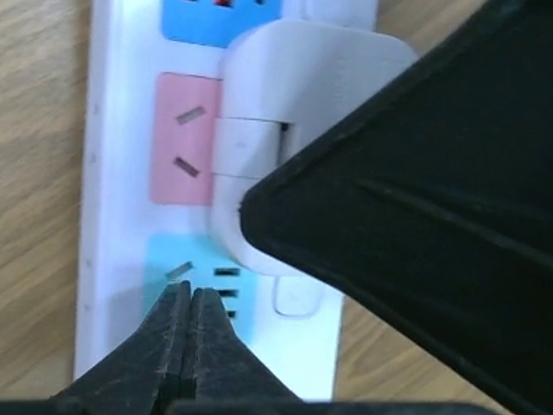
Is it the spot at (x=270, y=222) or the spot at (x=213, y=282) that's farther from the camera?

The spot at (x=213, y=282)

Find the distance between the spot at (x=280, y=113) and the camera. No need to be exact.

Approx. 14 cm

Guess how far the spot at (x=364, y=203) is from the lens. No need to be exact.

Approx. 11 cm

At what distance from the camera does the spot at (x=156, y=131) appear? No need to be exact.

Approx. 14 cm

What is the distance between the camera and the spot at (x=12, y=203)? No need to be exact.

Approx. 16 cm

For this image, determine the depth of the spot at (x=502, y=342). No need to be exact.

Approx. 9 cm

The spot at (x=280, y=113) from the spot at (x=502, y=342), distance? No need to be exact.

Approx. 7 cm

